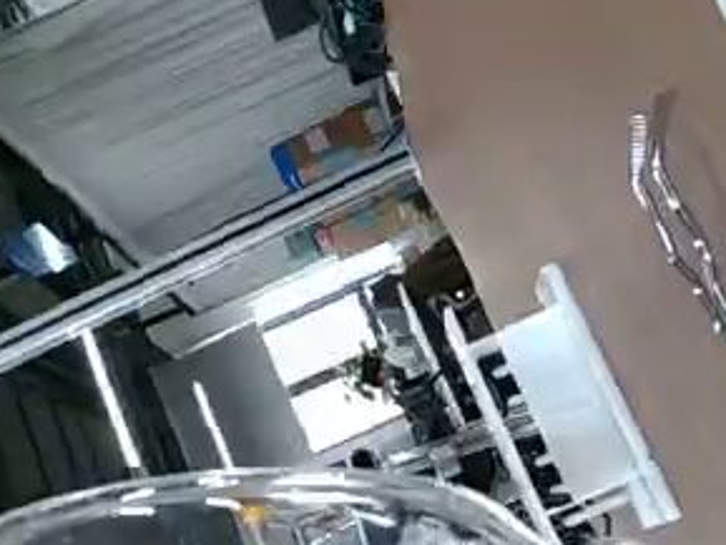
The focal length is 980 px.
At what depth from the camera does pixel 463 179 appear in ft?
3.384

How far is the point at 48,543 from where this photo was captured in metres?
0.119

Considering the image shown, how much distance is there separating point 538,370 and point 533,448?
0.214 ft

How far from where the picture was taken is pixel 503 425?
2.562 ft

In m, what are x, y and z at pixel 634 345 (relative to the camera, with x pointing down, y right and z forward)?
(0.049, 0.178, 0.642)

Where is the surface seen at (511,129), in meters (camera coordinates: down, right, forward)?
(-0.101, 0.107, 0.722)

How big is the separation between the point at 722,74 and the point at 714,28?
0.018 meters

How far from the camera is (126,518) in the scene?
0.428 ft

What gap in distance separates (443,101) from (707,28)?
1.917 ft

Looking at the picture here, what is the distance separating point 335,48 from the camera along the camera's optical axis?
120.0cm

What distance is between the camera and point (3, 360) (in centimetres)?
135.4

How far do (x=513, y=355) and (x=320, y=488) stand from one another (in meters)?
0.655

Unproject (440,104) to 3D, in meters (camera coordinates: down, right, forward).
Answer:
(-0.159, 0.074, 0.961)

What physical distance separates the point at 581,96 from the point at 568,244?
0.178 m

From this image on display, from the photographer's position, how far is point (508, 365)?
0.781 meters

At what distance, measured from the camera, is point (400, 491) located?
0.455 ft

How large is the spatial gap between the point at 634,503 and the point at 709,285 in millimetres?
351

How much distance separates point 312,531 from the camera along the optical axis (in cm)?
13.8
